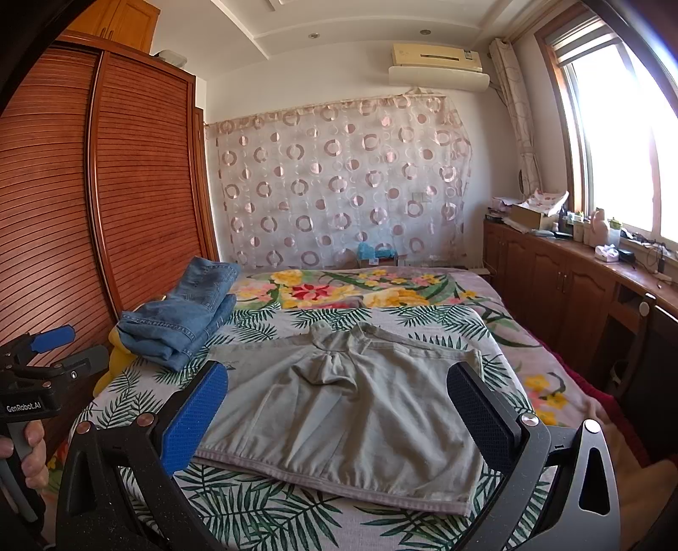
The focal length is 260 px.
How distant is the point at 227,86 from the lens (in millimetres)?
1808

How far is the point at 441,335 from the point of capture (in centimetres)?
37.0

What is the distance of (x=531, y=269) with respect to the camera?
4.325ft

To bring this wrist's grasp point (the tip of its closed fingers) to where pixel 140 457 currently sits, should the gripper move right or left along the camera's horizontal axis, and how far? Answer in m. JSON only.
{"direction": "left", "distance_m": 0.052}

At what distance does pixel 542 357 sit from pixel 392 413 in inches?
25.76

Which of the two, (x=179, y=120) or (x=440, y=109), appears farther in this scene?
(x=440, y=109)

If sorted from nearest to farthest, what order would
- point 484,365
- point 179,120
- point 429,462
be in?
1. point 429,462
2. point 484,365
3. point 179,120

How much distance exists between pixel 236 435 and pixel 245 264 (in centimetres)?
227.7

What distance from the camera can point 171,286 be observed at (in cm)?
108.3

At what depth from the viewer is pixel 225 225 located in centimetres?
223.9

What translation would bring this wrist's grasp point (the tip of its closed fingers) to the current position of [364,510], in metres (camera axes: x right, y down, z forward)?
(0.021, 0.129, 0.023)

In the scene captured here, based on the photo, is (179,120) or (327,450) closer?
(327,450)

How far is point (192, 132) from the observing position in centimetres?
113.5

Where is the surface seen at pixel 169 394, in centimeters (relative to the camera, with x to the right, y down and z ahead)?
(-22.0, 13.5, 28.8)

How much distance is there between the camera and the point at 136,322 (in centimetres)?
35.7

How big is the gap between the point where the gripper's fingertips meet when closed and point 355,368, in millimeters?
187

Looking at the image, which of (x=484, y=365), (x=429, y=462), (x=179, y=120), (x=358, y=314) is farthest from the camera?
(x=179, y=120)

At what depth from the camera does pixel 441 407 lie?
0.777ft

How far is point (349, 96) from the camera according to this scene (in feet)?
5.730

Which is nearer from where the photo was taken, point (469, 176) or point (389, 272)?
point (389, 272)

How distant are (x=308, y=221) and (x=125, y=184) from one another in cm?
152.3

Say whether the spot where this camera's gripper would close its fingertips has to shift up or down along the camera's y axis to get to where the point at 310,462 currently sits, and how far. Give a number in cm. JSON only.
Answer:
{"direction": "down", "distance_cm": 10.8}

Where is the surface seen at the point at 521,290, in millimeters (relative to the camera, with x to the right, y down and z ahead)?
(1216, -12, 1443)

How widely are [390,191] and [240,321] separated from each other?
5.966ft

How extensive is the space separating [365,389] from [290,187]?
6.783ft

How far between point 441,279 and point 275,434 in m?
1.208

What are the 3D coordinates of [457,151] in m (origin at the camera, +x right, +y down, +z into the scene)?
(0.965, -1.117, 1.757)
